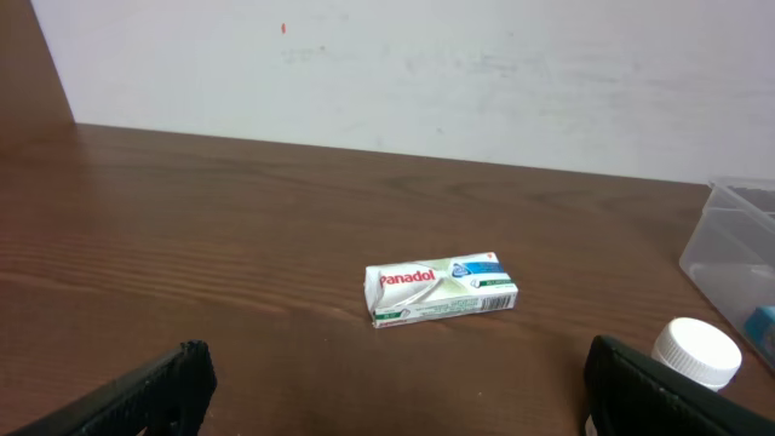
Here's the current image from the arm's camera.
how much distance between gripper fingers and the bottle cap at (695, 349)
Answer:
6.4 inches away.
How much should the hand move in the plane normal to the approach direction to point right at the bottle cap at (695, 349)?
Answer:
It's 5.4 inches to the right and 2.3 inches down in the gripper's frame.
